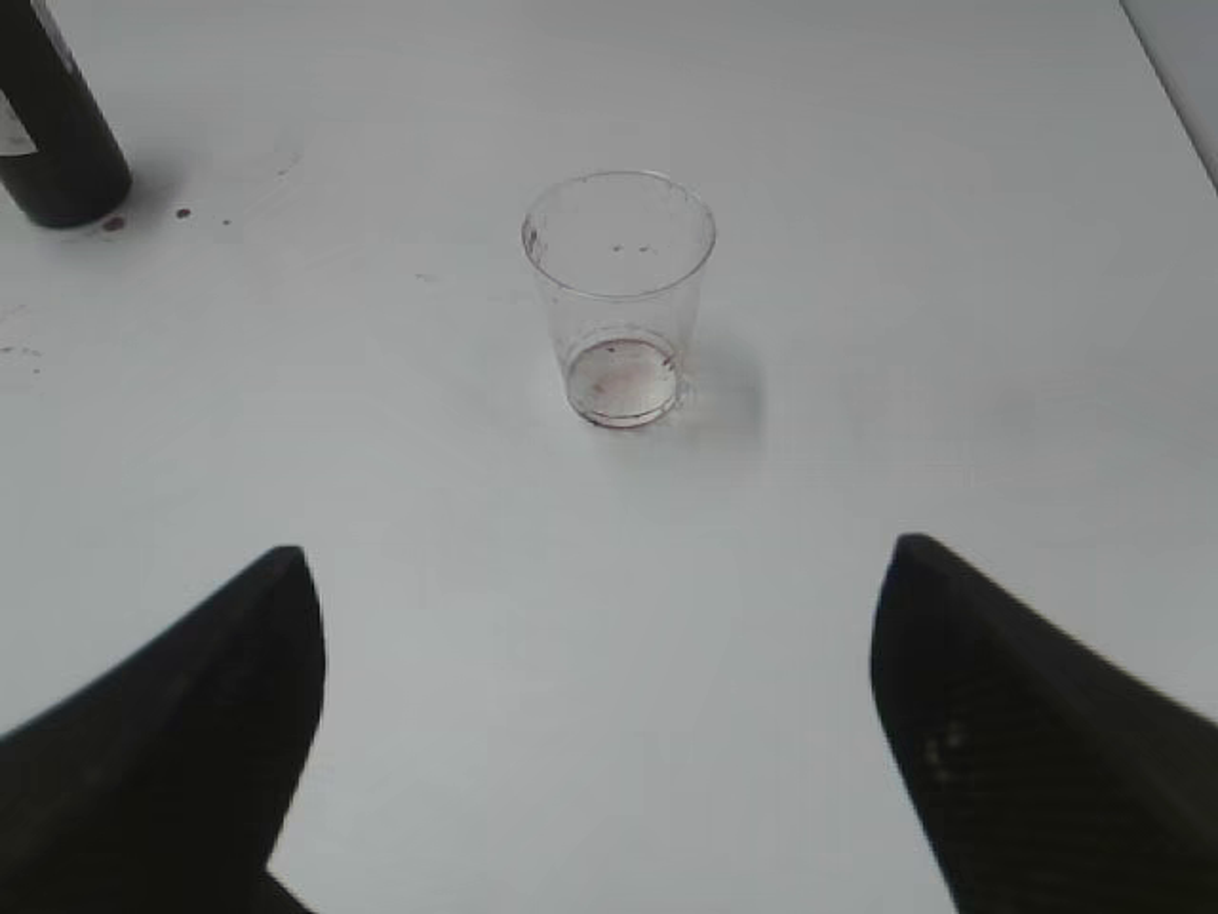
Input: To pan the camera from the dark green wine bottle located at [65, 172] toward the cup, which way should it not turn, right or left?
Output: Left.
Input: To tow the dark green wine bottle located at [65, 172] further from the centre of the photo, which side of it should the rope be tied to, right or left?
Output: Left.
